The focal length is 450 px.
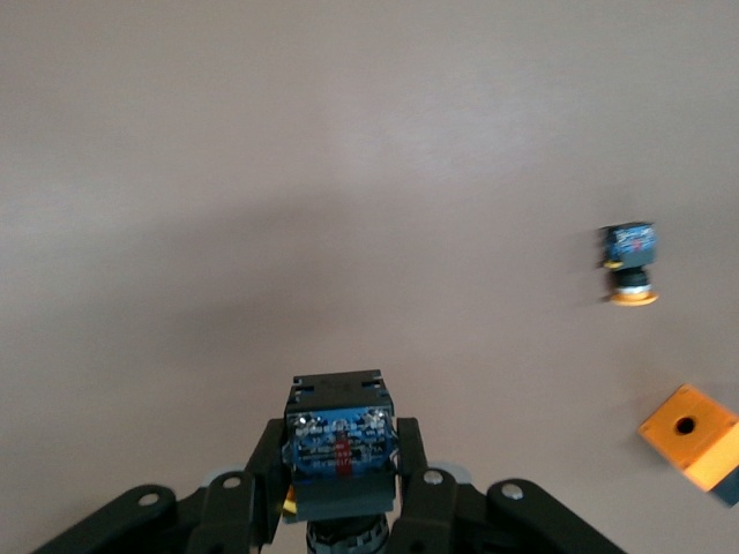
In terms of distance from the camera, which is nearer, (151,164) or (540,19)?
(540,19)

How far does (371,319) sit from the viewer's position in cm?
45.6

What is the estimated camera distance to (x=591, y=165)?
42.1 cm

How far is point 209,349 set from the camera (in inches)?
18.22

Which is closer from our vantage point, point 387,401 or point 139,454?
point 387,401

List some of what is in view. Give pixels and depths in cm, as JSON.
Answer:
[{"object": "orange-capped lookalike button", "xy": [628, 263], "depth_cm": 41.6}]

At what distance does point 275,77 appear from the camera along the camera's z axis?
15.80 inches

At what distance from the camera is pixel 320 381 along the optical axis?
159 millimetres

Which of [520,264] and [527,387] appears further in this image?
[527,387]

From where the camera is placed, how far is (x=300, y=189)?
0.425 meters

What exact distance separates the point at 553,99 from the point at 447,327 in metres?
0.238

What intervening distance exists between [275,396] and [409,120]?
31.1cm

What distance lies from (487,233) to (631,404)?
0.251m

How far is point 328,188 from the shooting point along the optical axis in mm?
425

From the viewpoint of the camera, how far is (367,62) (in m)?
0.399

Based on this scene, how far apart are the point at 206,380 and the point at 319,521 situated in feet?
1.191

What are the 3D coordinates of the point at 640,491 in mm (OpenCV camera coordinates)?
(308, 244, 508)

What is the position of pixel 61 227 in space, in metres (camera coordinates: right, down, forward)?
(-0.303, -0.050, 0.432)
